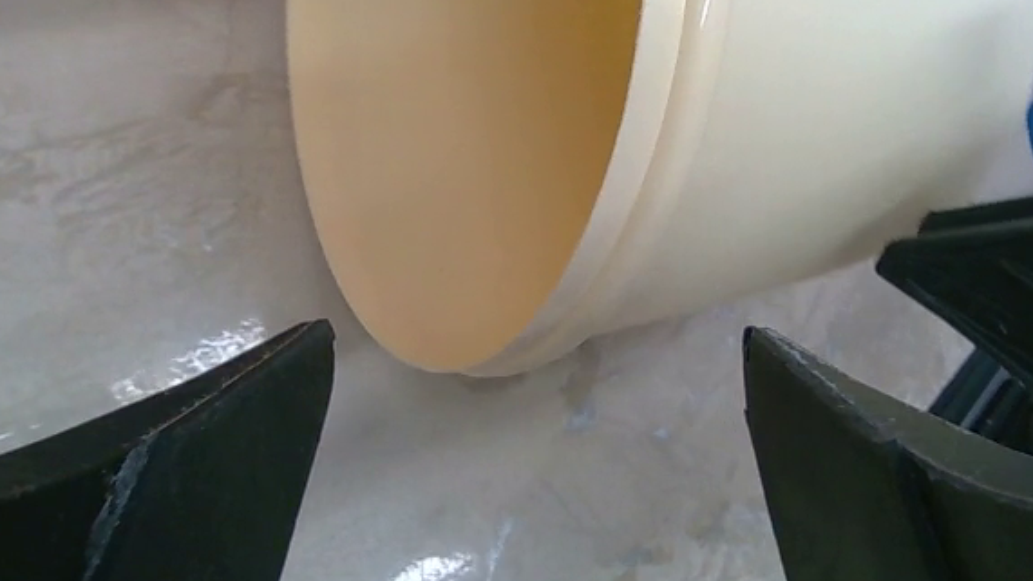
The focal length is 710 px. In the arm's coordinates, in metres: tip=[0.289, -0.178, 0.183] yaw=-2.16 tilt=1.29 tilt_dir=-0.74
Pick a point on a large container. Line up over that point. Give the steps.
Large container: pixel (644, 49)
Going straight down, the gripper lands at: (353, 432)
Error right in the picture ≈ 0.002 m
Error up in the picture ≈ 0.047 m
Picture right, in the arm's axes = (cos(yaw), sin(yaw)) = (cos(-2.16), sin(-2.16)) = (-0.556, -0.831)
Picture up, in the arm's axes = (-sin(yaw), cos(yaw)) = (0.831, -0.556)
Move = error right × picture right + error up × picture up = 0.002 × (-0.556, -0.831) + 0.047 × (0.831, -0.556) = (0.038, -0.028) m
Goal = tip + move = (0.289, -0.178) + (0.038, -0.028) = (0.327, -0.206) m
Length of the move = √(0.038² + (-0.028)²) = 0.047 m
Lined up already (within 0.02 m)? 0.047 ≥ 0.02, so no
